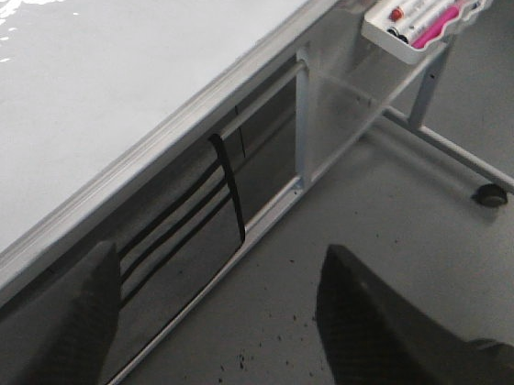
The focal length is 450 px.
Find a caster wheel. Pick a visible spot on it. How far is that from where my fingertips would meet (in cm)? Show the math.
Where the fingertips would meet: pixel (219, 275), depth ≈ 11.6 cm
Caster wheel: pixel (489, 193), depth ≈ 115.0 cm
Ahead = object depth − fingertip depth = 115.0 − 11.6 = 103.4 cm
Right of the fingertips ≈ 67.7 cm
Down from the fingertips ≈ 8.6 cm
Straight-line distance = √(ahead² + right² + down²) = √(103.4² + 67.7² + 8.6²) = 123.9 cm
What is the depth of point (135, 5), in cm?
31.7
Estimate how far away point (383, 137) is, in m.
1.33
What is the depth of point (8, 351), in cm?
6.6
